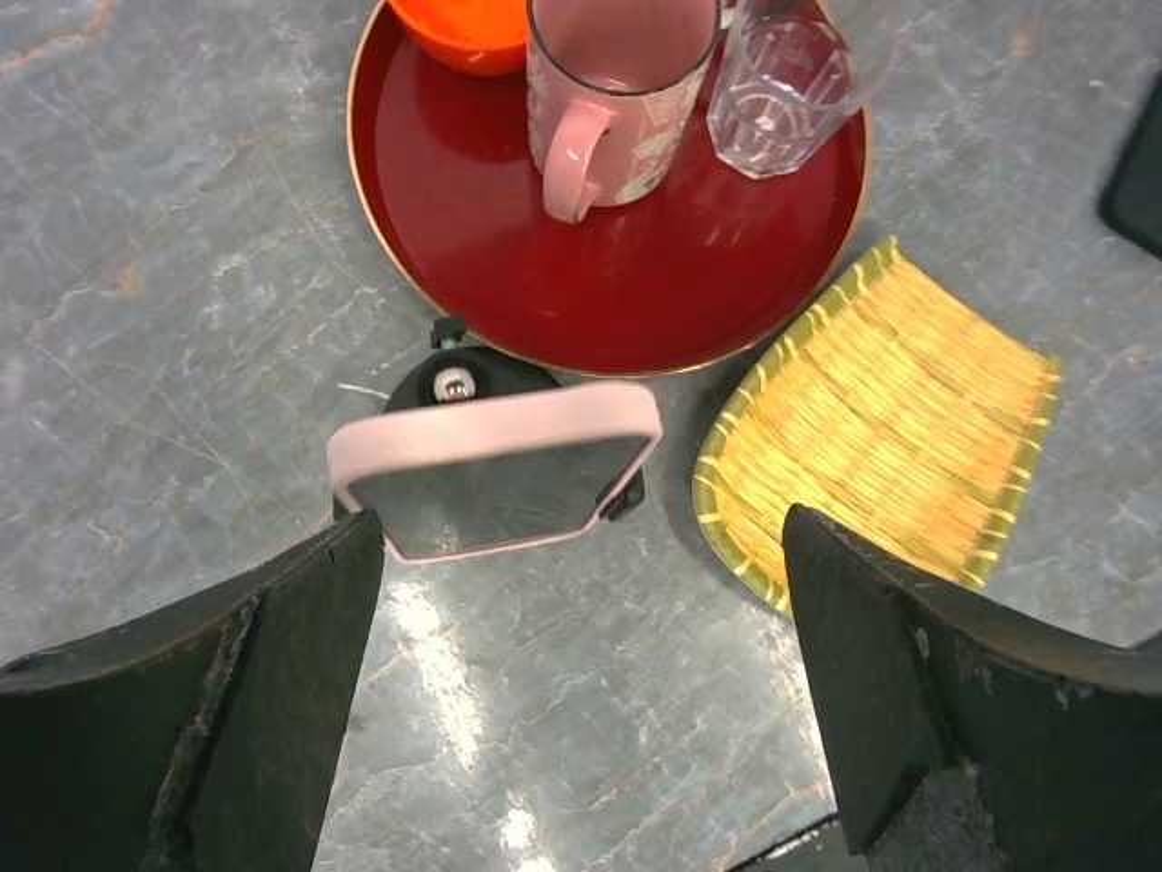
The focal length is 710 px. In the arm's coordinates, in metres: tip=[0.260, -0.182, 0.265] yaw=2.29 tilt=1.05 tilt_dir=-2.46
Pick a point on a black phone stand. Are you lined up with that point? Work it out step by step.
Black phone stand: pixel (465, 382)
Spot straight below the gripper: (557, 548)
Offset right in the picture ~ -0.034 m
Offset up in the picture ~ 0.051 m
Picture right, in the arm's axes = (cos(yaw), sin(yaw)) = (cos(2.29), sin(2.29)) = (-0.659, 0.752)
Picture up, in the arm's axes = (-sin(yaw), cos(yaw)) = (-0.752, -0.659)
Move = offset right * picture right + offset up * picture up = -0.034 * (-0.659, 0.752) + 0.051 * (-0.752, -0.659) = (-0.016, -0.059) m
Goal = tip + move = (0.260, -0.182) + (-0.016, -0.059) = (0.244, -0.241) m
Distance to move = sqrt((-0.016)**2 + (-0.059)**2) = 0.061 m
Lined up (within 0.02 m)? 0.061 >= 0.02, so no
